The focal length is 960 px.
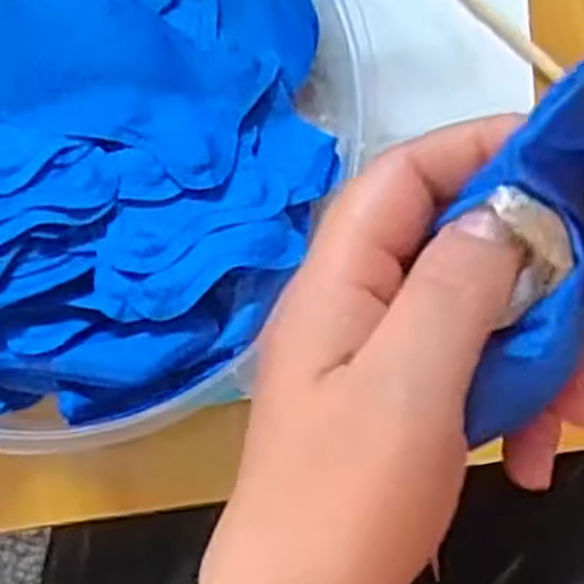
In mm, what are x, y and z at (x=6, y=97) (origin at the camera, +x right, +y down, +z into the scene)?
(-107, -72, 368)

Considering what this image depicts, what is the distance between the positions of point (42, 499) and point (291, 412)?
0.620ft

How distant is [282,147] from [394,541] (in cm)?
18.8

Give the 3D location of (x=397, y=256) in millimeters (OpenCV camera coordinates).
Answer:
(26, -8, 238)

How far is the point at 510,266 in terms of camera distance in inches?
8.92

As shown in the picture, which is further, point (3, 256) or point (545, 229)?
point (3, 256)

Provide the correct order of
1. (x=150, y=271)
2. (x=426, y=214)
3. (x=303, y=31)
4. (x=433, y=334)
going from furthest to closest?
(x=303, y=31) > (x=150, y=271) > (x=426, y=214) > (x=433, y=334)

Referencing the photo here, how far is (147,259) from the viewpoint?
0.342 m

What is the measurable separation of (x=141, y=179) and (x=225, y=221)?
34 mm

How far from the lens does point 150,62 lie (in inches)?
14.77

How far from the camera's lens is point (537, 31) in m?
0.414

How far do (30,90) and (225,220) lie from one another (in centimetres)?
9.2

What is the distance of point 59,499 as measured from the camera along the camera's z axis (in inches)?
14.58

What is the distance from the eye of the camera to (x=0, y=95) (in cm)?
36.8

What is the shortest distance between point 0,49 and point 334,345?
8.77 inches

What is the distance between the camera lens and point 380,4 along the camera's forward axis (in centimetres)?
41.0

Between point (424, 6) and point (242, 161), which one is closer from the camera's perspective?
point (242, 161)

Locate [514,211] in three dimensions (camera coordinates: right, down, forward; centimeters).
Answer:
(5.0, -1.8, 22.4)

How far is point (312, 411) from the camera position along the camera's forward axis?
0.214 meters

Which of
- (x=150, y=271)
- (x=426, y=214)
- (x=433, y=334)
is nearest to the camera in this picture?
(x=433, y=334)

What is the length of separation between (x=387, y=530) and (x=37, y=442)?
0.159m

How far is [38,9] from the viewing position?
0.385 m

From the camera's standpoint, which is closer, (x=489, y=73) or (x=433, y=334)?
(x=433, y=334)
